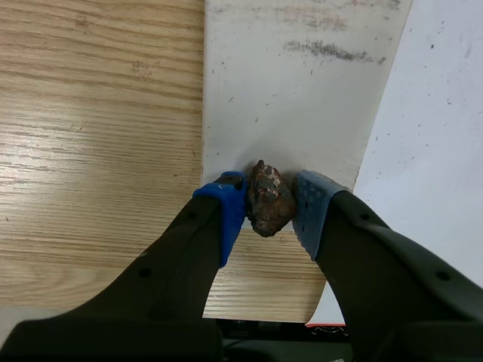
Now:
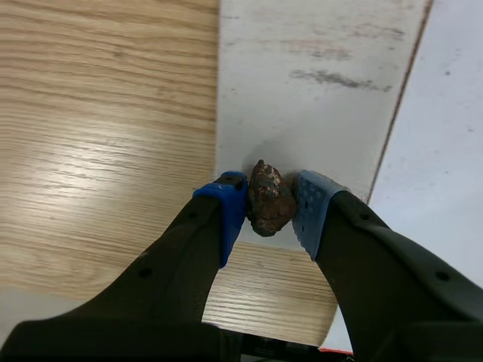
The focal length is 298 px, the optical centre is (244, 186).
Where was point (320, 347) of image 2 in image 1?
[307, 323]
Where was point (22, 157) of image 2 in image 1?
out of view
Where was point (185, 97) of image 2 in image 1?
[163, 74]
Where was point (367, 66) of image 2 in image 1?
[363, 37]
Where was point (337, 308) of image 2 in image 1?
[324, 284]
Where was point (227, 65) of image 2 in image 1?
[216, 36]
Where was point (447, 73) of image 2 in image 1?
[433, 45]
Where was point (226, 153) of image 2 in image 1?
[215, 134]
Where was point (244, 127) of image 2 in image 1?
[235, 105]
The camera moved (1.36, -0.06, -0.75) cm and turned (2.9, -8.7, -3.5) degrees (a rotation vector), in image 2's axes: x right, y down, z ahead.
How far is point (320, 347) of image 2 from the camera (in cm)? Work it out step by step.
Same point in image 1: (307, 323)
Lens distortion: small
Without the rotation = (307, 323) rotated by (-2.9, 8.7, 3.5) degrees = (349, 354)
Disparity in x = 349 − 320 = 29 px
Pixels from centre = 349 − 244 = 105 px
Depth = (focal length × move right − pixels from centre × move ahead) / disparity = (298 × 1.36 − 105 × (-0.75)) / 29 = (405.28 − (-78.75)) / 29 = 484.03 / 29 = 16.7 cm
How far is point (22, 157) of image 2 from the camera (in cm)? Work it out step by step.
Same point in image 1: out of view, so can't triangulate
Depth ≈ 14.2 cm
